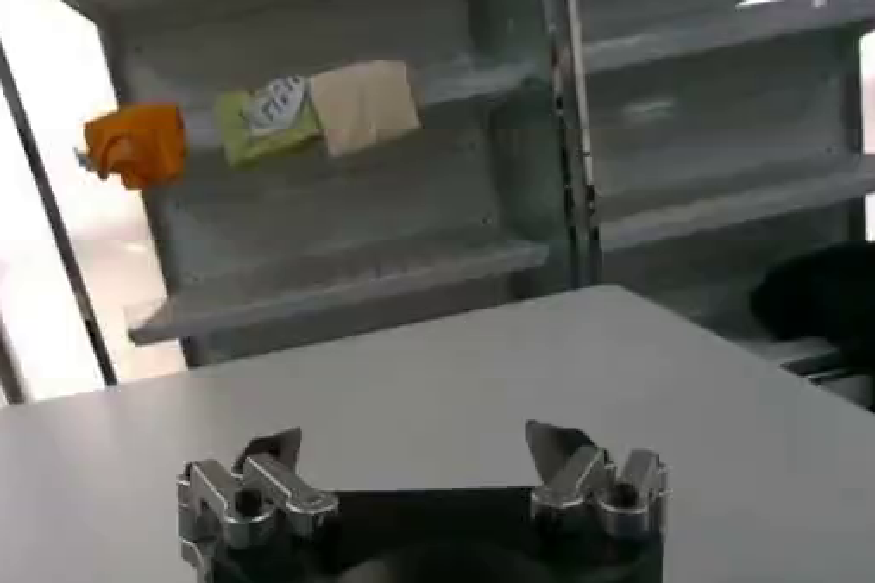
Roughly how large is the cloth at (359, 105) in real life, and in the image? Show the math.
Physical span ~ 18.4 cm
Edge pixels: (320, 117), (411, 91)
Span in pixels = sqrt((411 - 320)**2 + (117 - 91)**2) = 95 px
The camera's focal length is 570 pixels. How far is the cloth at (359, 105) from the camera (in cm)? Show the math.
Depth = focal length * physical span / span in pixels = 570 * 18.4 / 95 = 110.4 cm
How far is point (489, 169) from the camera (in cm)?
151.8
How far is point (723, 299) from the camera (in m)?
1.633
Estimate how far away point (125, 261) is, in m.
1.723
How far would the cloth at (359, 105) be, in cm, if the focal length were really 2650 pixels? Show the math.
Depth = focal length * physical span / span in pixels = 2650 * 18.4 / 95 = 513.3 cm
